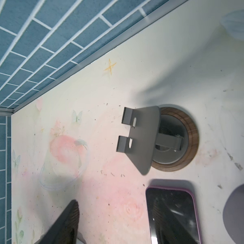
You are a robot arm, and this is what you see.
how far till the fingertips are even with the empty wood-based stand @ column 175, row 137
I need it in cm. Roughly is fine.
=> About 10 cm along the axis.
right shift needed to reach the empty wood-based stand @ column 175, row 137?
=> Yes.
